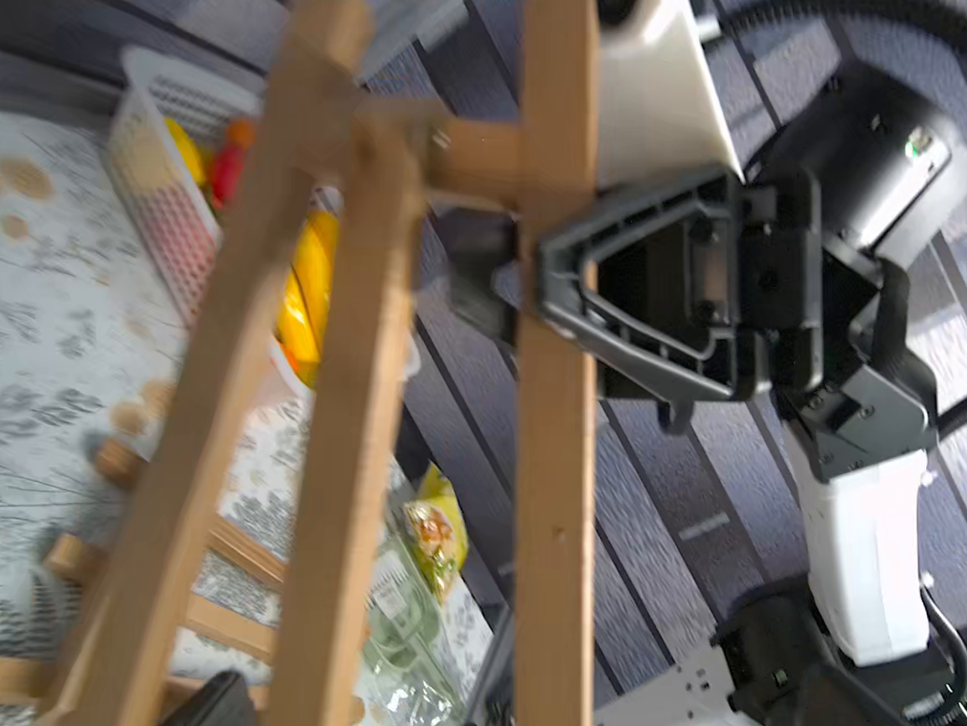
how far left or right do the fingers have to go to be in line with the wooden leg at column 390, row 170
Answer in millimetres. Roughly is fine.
Centering the tool tip on the wooden leg at column 390, row 170 calls for a sideways translation of 36 millimetres to the left.

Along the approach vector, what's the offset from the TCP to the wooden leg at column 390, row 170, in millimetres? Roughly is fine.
Looking down the gripper's axis, the fingertips are behind the wooden leg at column 390, row 170 by 101 millimetres.

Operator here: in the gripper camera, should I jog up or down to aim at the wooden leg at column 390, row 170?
In the wrist camera frame, the gripper points at the wooden leg at column 390, row 170 by going up.

